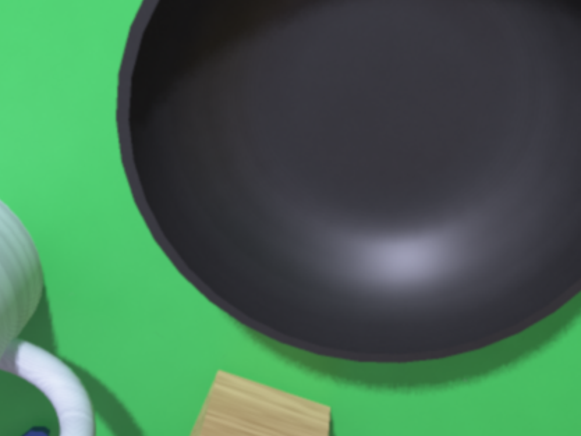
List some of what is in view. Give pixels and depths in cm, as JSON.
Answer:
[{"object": "bowl", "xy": [392, 106], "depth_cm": 19.9}]

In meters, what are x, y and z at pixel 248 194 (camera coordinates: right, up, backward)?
(-0.012, 0.007, -0.208)

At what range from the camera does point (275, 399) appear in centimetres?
25.2

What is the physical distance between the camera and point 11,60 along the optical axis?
20.8 centimetres

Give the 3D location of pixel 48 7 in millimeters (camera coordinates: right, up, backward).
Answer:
(-65, 57, -200)

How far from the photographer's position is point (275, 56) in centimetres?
19.6

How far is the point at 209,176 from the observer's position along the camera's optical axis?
7.94 inches

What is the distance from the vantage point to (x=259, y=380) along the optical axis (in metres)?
0.256

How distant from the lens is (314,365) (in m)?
0.251

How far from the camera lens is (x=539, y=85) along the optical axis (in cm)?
18.8

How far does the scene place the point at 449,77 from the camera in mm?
193
